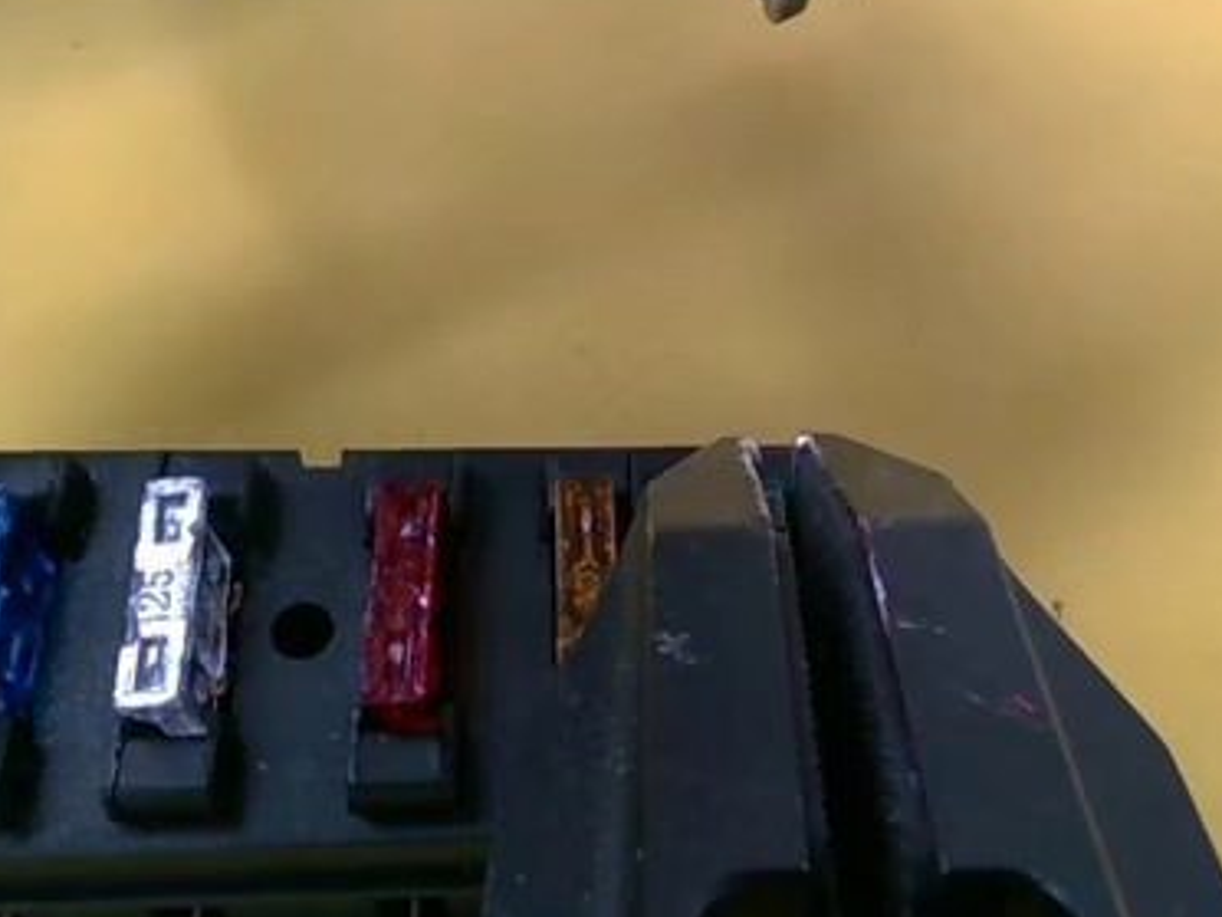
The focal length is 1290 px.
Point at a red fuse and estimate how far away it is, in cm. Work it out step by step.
Pixel: (405, 645)
Edges: (400, 731), (404, 484)
Size in pixels = sqrt((404 - 400)**2 + (731 - 484)**2) = 247 px
Real size ~ 2.1 cm
Depth = focal length * real size / size in pixels = 1290 * 2.1 / 247 = 11.0 cm
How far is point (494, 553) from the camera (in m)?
0.114
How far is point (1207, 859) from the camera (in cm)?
6.3
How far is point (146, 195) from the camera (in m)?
0.169
